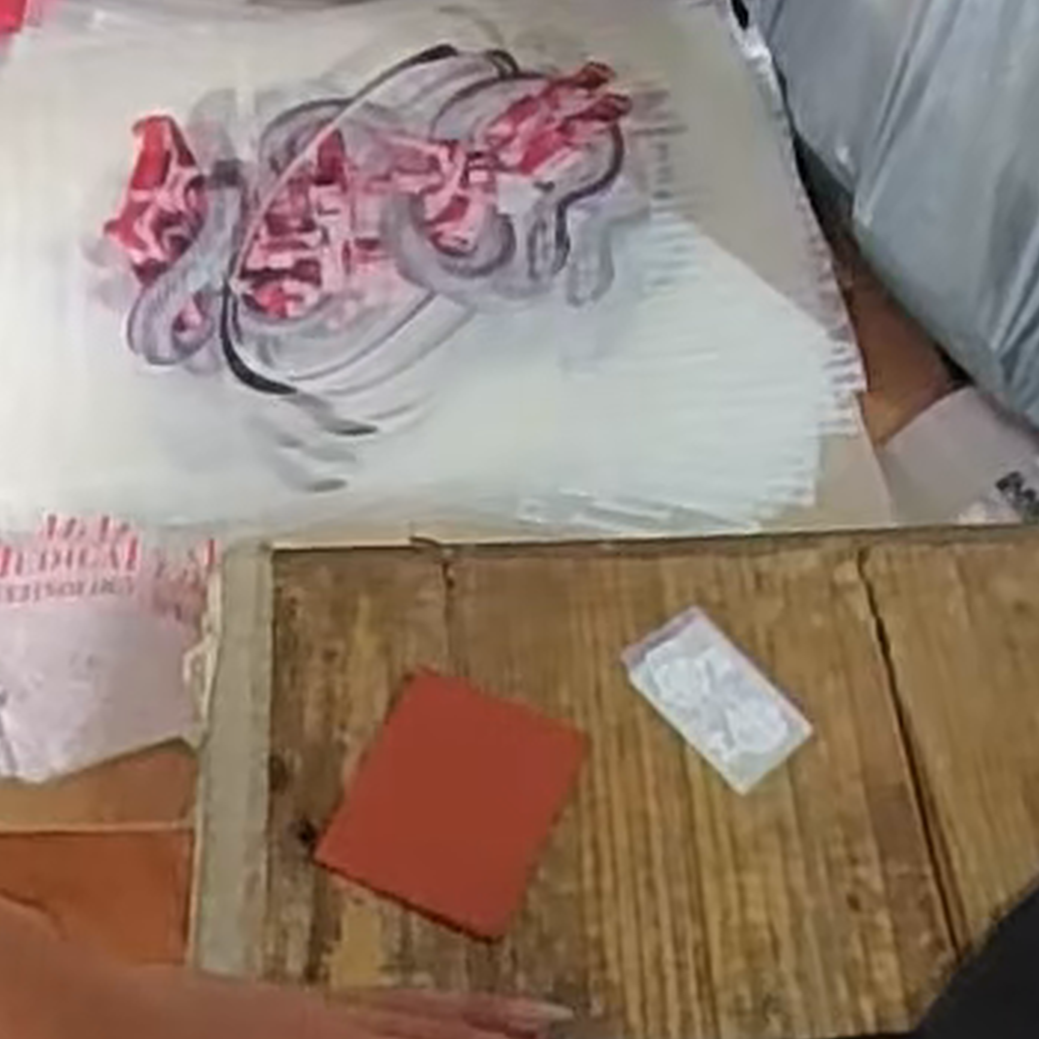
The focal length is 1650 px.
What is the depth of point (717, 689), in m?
0.692
